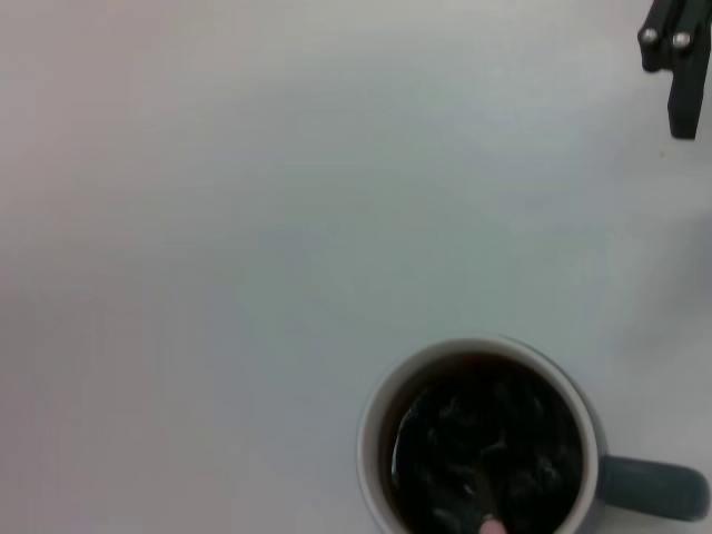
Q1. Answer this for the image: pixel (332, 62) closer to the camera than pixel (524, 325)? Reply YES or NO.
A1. NO

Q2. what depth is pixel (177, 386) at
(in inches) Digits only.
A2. 14.3

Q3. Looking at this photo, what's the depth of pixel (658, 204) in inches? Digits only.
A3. 12.6

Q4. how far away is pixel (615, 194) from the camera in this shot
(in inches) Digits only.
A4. 12.9

